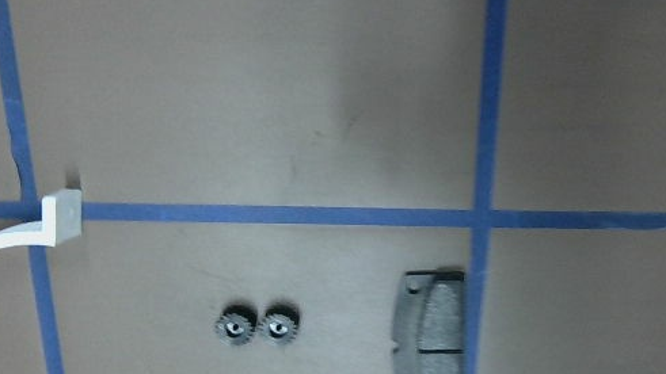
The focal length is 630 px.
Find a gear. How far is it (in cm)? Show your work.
Pixel: (235, 328)
Endpoints: (214, 328), (252, 328)
Size in the image = 252 - 214 = 38 px
Real size ≈ 2.2 cm
Depth = focal length * real size / size in the image = 630 * 2.2 / 38 = 36.5 cm
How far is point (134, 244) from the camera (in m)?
0.34
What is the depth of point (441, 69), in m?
0.31
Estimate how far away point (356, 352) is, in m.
0.36
